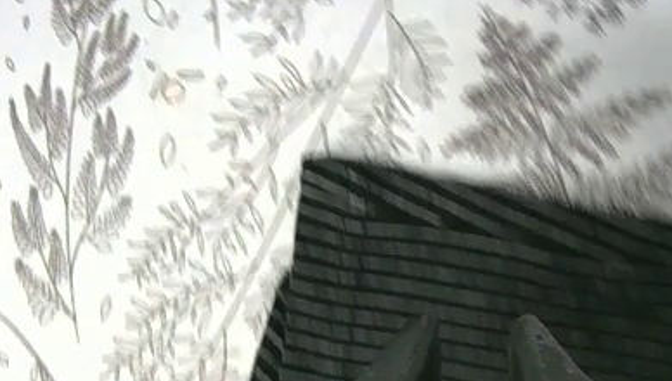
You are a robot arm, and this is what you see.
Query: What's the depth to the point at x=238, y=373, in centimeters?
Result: 21.2 centimeters
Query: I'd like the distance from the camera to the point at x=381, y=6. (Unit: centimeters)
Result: 20.9 centimeters
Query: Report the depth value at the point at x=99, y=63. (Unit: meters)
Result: 0.228 meters
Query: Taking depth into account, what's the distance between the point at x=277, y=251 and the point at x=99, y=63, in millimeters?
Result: 74 millimeters
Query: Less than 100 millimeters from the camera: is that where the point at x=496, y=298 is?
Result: no
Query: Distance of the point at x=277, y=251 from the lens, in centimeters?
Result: 21.1 centimeters
